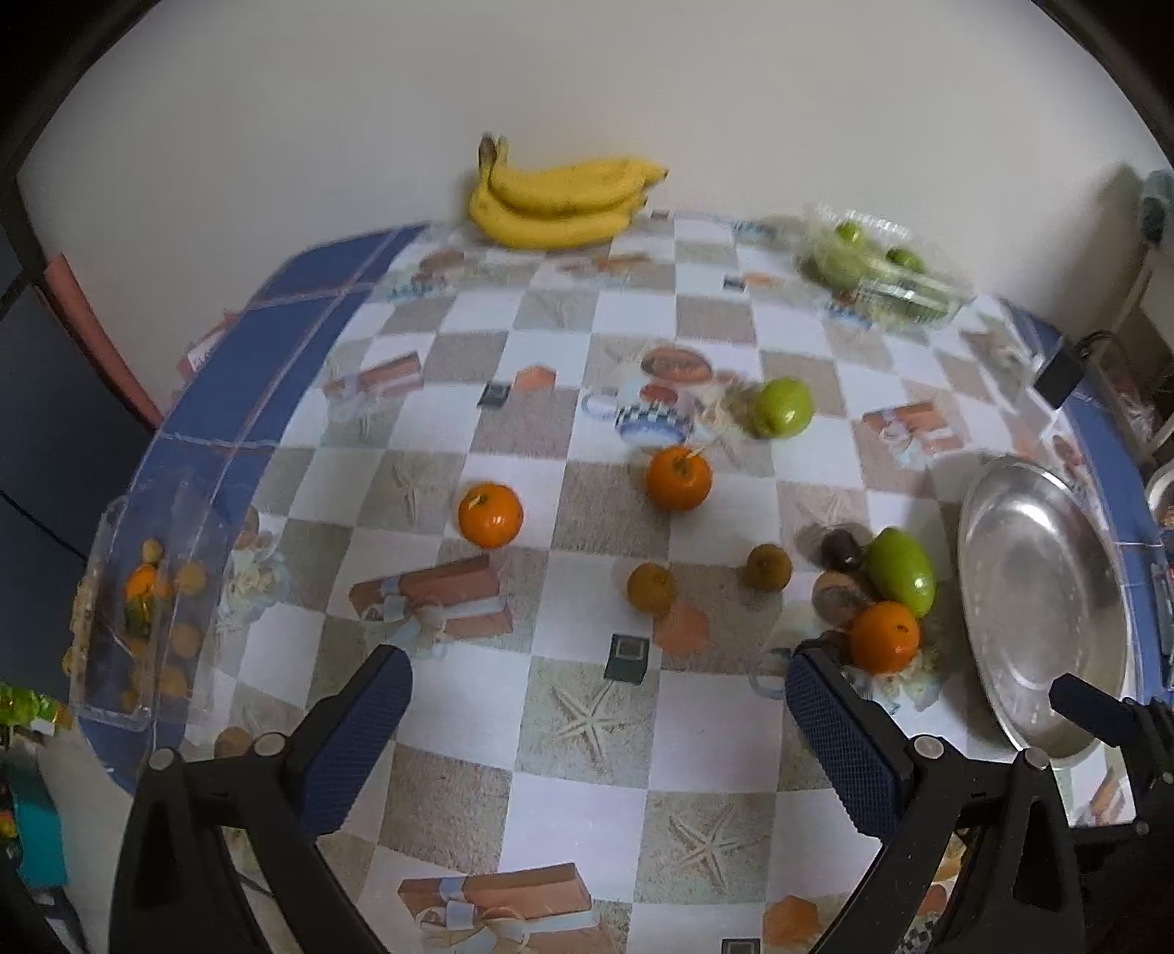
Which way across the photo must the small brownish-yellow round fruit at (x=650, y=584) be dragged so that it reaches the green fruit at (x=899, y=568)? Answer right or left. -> Right
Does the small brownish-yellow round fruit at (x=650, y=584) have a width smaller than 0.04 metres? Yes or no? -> Yes
